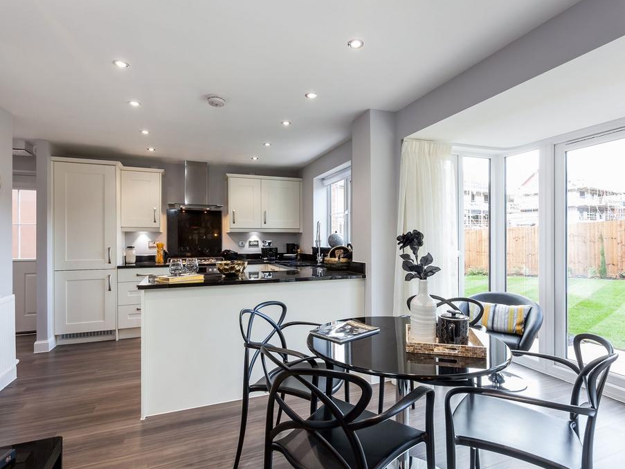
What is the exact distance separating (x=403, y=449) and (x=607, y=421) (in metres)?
2.08

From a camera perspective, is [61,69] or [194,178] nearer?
[61,69]

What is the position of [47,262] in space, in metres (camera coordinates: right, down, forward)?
(-3.22, 0.34, 4.19)

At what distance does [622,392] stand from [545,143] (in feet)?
7.29

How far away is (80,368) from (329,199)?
12.6 ft

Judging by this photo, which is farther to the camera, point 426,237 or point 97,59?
point 426,237

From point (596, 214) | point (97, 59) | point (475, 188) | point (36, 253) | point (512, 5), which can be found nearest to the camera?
point (512, 5)

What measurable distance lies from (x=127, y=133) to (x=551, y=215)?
15.2ft

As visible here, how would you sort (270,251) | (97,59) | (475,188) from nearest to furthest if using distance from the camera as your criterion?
(97,59), (475,188), (270,251)

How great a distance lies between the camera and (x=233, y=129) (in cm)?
386

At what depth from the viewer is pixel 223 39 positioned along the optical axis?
2.07 metres

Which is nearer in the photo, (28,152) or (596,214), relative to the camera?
(596,214)

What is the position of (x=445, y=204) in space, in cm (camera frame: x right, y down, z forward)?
(128, -29, 321)

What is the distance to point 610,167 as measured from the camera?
2.76 meters

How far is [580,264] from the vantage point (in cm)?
299

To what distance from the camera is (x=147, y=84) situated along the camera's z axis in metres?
2.68

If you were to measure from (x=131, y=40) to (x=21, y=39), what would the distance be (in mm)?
671

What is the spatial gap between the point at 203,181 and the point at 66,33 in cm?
343

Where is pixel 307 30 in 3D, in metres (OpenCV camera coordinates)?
(-0.03, -1.19, 1.97)

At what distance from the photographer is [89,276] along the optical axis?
14.8 feet

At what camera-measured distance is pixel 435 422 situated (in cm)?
231

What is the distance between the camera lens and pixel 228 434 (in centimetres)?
228

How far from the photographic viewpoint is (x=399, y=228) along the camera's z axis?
3117 millimetres
